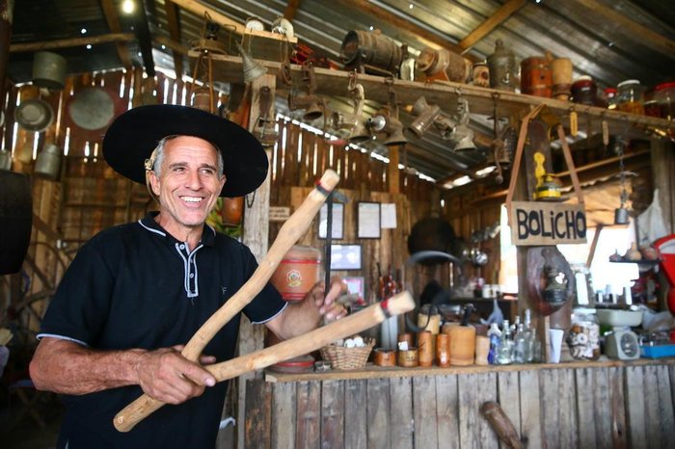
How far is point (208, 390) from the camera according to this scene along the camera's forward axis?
5.91 ft

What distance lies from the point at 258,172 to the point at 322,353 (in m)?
1.58

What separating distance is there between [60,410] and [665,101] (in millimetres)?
8427

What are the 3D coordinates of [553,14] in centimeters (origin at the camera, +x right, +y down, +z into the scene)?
(195, -189, 415)

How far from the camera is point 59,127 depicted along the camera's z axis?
859cm

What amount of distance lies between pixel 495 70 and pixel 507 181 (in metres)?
4.38

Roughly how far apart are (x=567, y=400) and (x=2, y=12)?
15.0 ft

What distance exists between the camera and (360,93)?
3406 mm

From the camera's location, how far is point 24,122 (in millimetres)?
7352

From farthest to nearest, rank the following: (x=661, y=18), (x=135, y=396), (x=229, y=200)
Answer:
(x=661, y=18), (x=229, y=200), (x=135, y=396)

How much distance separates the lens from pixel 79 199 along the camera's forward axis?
850 centimetres

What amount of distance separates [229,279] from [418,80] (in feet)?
8.85

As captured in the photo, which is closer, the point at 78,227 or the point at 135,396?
the point at 135,396

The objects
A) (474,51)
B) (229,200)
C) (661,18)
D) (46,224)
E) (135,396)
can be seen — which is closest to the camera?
(135,396)

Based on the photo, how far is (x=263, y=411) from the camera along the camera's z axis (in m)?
2.89

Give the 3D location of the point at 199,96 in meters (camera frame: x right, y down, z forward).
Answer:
(-0.93, -0.86, 3.11)

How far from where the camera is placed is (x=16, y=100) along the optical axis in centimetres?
803

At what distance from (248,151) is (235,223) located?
1.47m

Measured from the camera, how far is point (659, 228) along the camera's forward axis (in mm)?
4703

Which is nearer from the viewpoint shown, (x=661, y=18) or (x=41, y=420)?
(x=661, y=18)

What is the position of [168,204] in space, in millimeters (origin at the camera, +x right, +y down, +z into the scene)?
(-654, -76, 1783)

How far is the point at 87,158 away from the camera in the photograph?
865 centimetres

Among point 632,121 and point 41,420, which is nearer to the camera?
point 632,121
